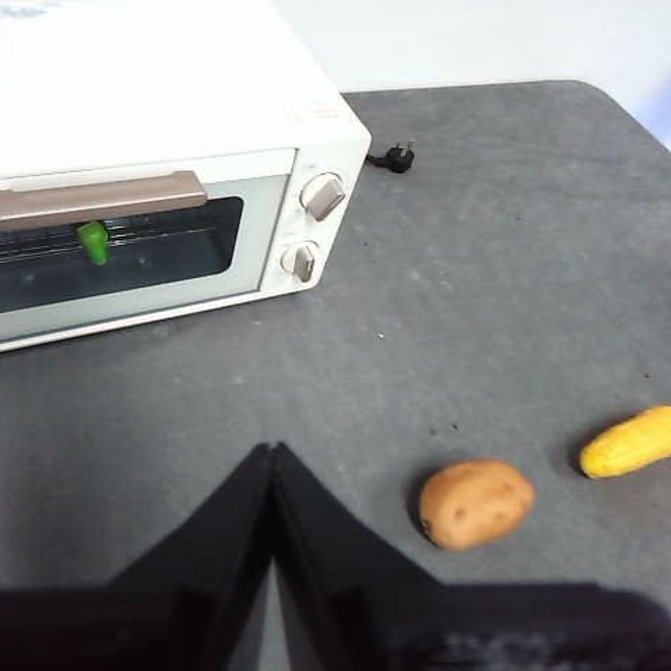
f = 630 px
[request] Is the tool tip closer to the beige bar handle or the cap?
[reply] the beige bar handle
